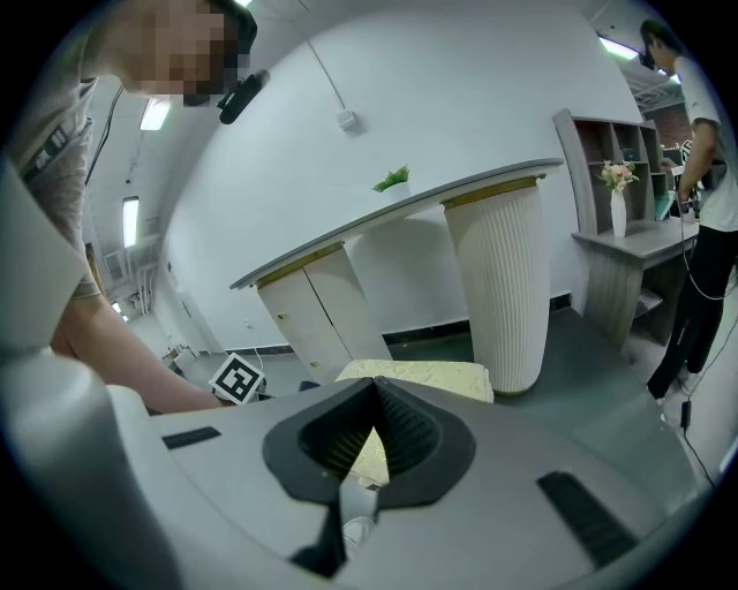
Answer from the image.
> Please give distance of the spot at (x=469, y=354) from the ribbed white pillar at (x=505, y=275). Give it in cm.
around 61.3cm
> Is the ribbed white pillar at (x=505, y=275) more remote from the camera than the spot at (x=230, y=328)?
no
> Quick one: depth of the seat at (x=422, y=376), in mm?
around 328mm
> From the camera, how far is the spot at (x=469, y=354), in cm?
around 84.4cm
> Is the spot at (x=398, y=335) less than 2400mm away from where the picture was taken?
yes
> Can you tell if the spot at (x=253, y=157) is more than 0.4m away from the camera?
yes
